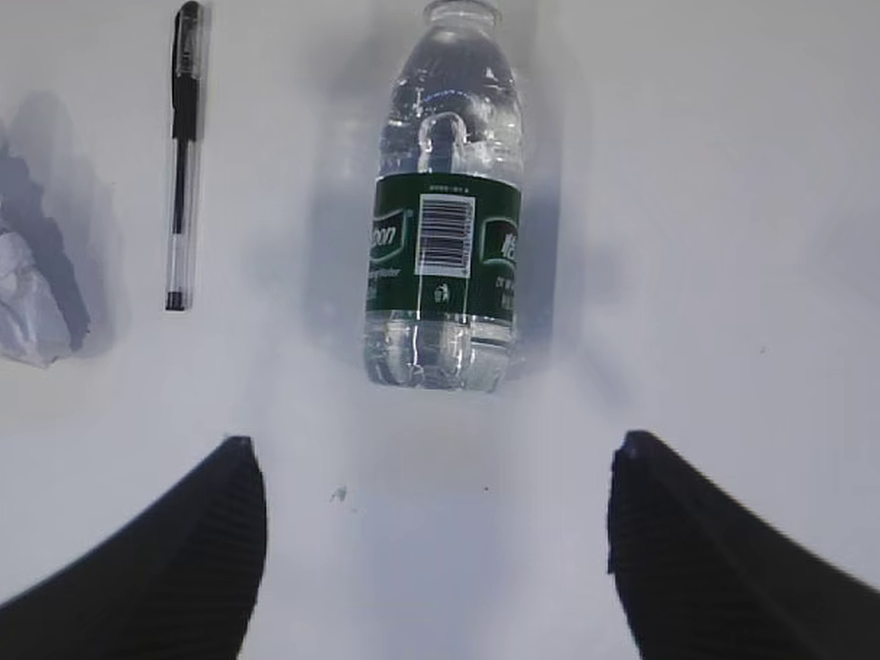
Q: relative position of the pen wrt fingertips in gripper coords
I need it in cm. A rough figure will do. Reply in plain English.
A: Looks like 11 centimetres to the left, 5 centimetres up and 27 centimetres forward.
Q: What's the approach distance from the fingertips to the bottle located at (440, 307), in cm? A rough figure will do. Tell me briefly.
A: 14 centimetres or so.
